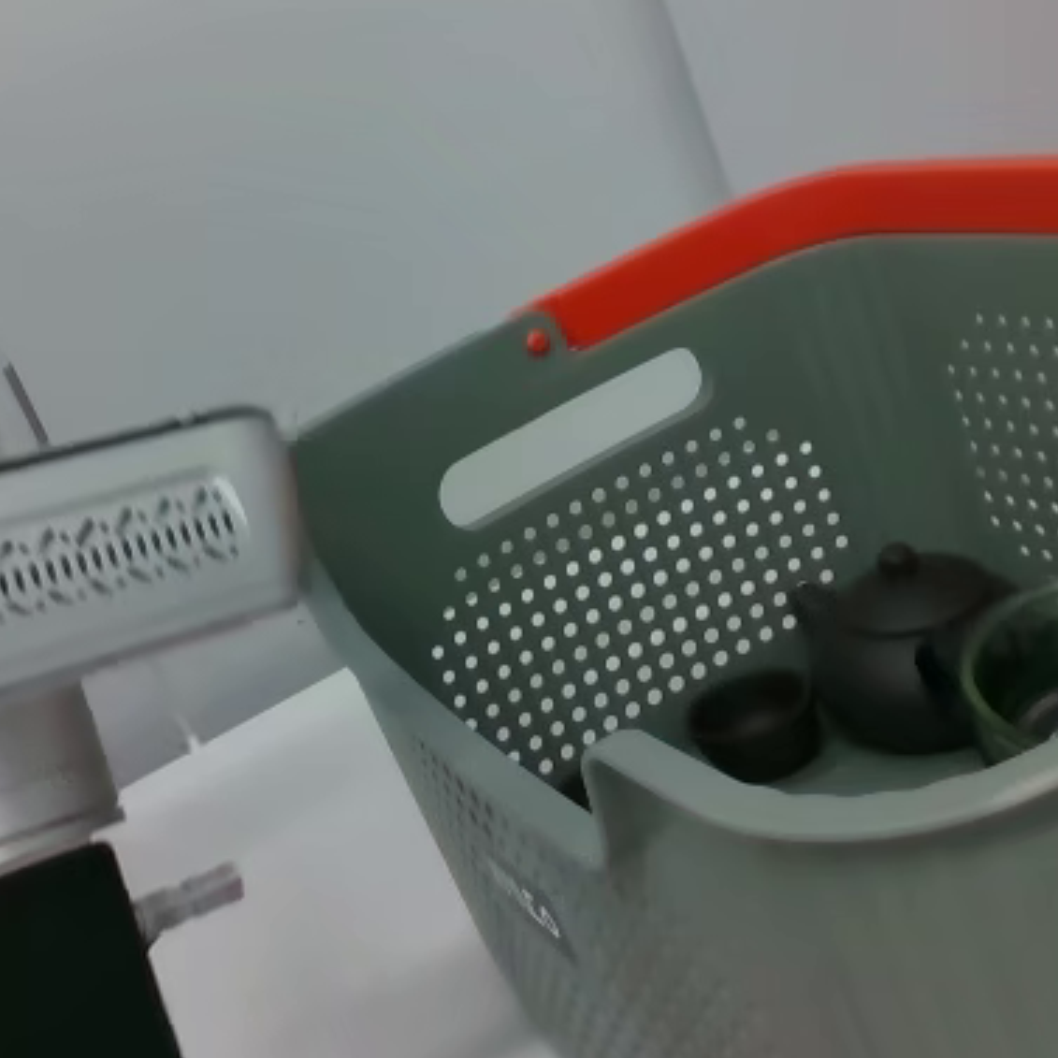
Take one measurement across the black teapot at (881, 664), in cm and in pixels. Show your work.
Actual size ≈ 6.8 cm
Opposite edges: (861, 738), (913, 551)
Size in the image = sqrt((913 - 861)^2 + (738 - 551)^2) = 194 px
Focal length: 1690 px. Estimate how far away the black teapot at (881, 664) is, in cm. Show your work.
Distance from the camera = focal length * actual size / size in the image = 1690 * 6.8 / 194 = 59.2 cm
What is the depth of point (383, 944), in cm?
63.2
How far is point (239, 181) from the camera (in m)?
0.81
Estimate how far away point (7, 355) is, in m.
0.81
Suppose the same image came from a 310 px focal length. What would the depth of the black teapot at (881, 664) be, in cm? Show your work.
Distance from the camera = focal length * actual size / size in the image = 310 * 6.8 / 194 = 10.9 cm
